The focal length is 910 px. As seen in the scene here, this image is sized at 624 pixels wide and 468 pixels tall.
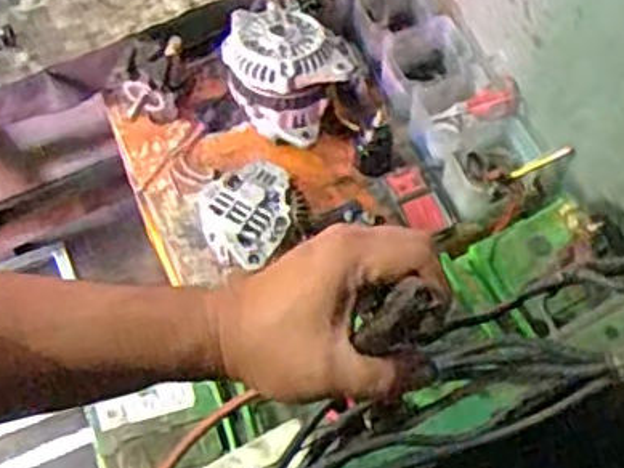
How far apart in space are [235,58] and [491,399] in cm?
59.4

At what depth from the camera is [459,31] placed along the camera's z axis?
4.101ft

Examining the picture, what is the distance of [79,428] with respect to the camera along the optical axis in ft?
4.455

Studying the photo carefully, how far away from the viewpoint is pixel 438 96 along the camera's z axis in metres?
1.270

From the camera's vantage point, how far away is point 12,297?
1.610 ft

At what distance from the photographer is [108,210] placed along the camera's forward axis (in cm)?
168.1

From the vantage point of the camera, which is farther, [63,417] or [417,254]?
[63,417]

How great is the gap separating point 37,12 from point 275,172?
401 mm

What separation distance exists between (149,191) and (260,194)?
17.7 centimetres

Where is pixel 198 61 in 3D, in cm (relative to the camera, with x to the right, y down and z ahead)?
(-15.7, -23.7, 125.6)

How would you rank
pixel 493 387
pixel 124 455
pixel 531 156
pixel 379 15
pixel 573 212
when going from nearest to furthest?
pixel 493 387
pixel 124 455
pixel 573 212
pixel 531 156
pixel 379 15

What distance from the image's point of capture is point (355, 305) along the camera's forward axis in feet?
1.590

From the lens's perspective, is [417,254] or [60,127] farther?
[60,127]

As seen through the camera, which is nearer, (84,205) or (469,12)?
(469,12)

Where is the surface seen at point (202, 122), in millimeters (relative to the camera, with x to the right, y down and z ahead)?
(-153, -156, 1282)

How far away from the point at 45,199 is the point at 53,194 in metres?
0.017

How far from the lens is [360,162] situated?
1.227 meters

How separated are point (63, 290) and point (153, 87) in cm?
73.9

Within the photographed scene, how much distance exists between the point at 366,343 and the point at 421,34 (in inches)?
33.87

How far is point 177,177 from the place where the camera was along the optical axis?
123.8 centimetres

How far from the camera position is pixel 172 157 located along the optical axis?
1.263 m

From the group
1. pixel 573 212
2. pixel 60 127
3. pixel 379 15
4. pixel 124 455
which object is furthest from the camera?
pixel 60 127

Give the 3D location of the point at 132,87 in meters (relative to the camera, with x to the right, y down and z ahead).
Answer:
(-0.236, -0.193, 1.200)
